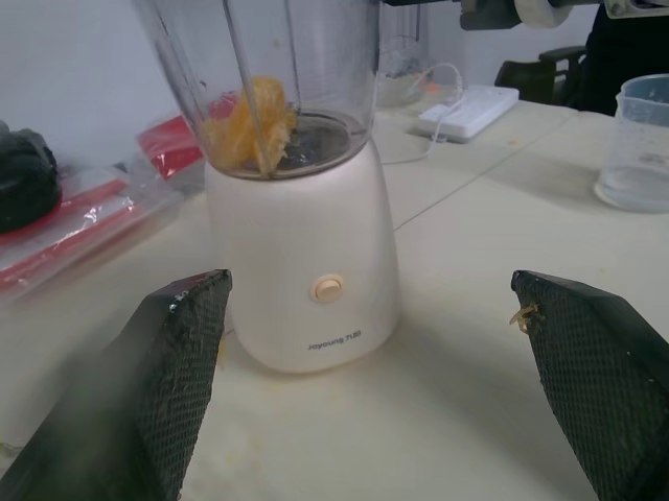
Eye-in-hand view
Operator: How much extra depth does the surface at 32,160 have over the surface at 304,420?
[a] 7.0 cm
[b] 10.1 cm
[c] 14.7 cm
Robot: [c] 14.7 cm
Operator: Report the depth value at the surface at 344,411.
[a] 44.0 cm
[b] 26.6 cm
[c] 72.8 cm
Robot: [b] 26.6 cm
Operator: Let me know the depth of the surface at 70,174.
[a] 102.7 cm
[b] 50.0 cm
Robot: [b] 50.0 cm
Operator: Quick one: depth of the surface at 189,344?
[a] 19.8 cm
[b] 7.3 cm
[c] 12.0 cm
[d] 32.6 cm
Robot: [b] 7.3 cm
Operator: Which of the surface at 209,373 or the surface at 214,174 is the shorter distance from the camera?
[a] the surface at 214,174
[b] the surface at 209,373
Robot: [b] the surface at 209,373
